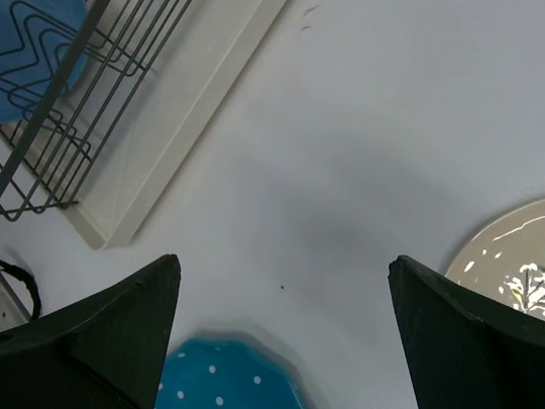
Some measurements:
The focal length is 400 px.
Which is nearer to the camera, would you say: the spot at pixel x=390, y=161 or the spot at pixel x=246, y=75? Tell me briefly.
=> The spot at pixel x=390, y=161, I think.
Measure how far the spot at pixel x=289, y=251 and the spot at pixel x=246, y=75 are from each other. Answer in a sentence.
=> My estimate is 18.1 centimeters.
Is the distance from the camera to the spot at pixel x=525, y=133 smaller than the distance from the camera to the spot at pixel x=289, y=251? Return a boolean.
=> true
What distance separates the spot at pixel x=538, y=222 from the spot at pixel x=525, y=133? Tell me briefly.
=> Looks like 6.8 centimeters.
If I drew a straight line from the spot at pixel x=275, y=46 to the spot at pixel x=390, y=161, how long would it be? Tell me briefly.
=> Roughly 16.3 centimeters.
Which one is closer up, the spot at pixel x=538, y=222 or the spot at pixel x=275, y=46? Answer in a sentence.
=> Pretty sure it's the spot at pixel x=538, y=222.
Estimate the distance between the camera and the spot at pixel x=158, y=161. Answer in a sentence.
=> Its depth is about 39.1 centimeters.
